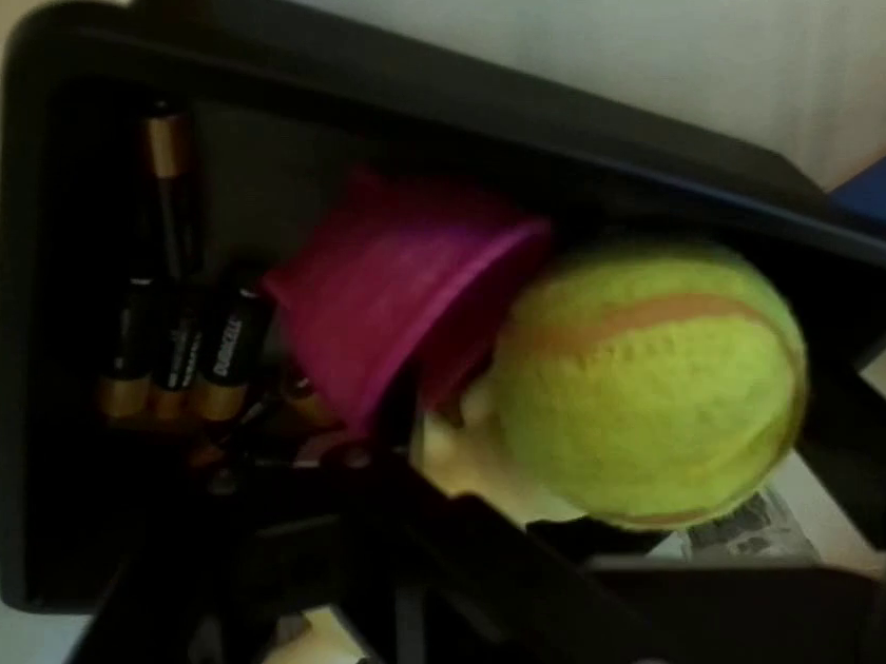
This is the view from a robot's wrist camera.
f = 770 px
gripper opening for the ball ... 0.061 m.
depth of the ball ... 0.138 m.
